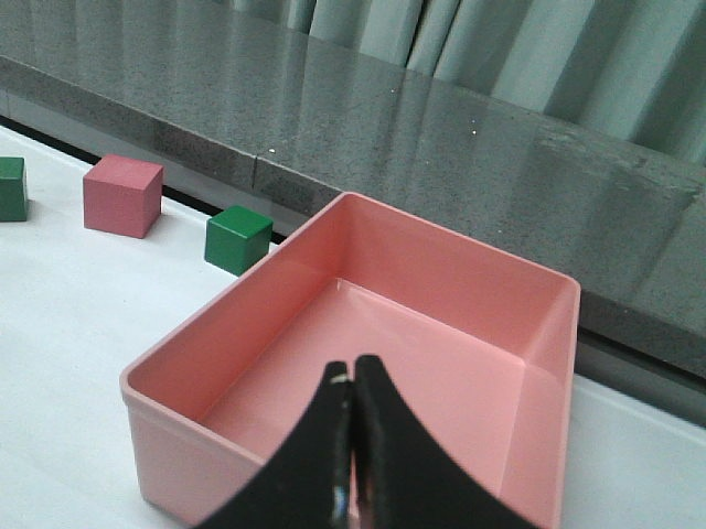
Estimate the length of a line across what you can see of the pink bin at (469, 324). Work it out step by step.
Actual size: about 29.4 cm
Edges: (143, 356), (573, 361)
Size in pixels = sqrt((573 - 143)^2 + (361 - 356)^2) = 430 px
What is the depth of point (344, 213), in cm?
53.7
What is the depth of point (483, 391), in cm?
49.0
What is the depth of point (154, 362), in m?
0.32
